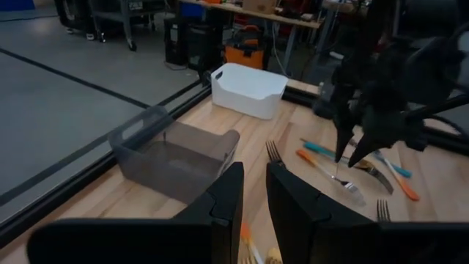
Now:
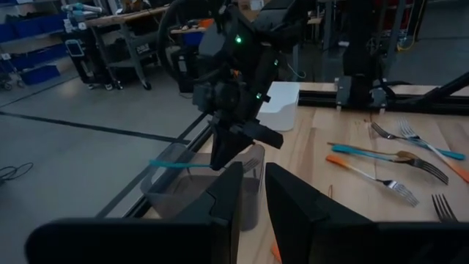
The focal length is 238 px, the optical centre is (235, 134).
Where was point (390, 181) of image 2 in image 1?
[347, 182]
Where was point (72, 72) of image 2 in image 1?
[51, 9]
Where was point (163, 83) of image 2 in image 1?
[149, 48]
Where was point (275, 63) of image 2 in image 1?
moved
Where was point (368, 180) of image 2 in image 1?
[328, 178]
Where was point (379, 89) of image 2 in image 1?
[356, 102]
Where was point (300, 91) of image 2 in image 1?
[287, 86]
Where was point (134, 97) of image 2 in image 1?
[116, 55]
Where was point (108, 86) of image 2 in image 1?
[89, 35]
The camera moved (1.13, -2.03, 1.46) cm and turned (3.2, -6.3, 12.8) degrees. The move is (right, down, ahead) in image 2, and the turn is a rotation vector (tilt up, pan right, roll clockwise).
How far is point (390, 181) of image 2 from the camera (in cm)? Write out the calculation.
In image 1: (347, 182)
Lens distortion: small
Without the rotation = (347, 182) rotated by (-3.2, 6.3, -12.8) degrees = (392, 168)
Shift in y = 168 − 181 = -13 px
Pixels from centre = 168 − 134 = 34 px
Depth = (focal length × move down − pixels from centre × move ahead) / shift = (238 × (-2.03) − 34 × 1.46) / (-13) = (-483.14 − 49.64) / (-13) = -532.78 / (-13) = 41.0 cm
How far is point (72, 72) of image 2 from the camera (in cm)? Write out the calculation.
In image 1: (51, 9)
Lens distortion: small
Without the rotation = (51, 9) rotated by (-3.2, 6.3, -12.8) degrees = (74, 71)
Shift in x = 74 − 72 = 2 px, too small to triangulate
Depth ≈ 487.0 cm
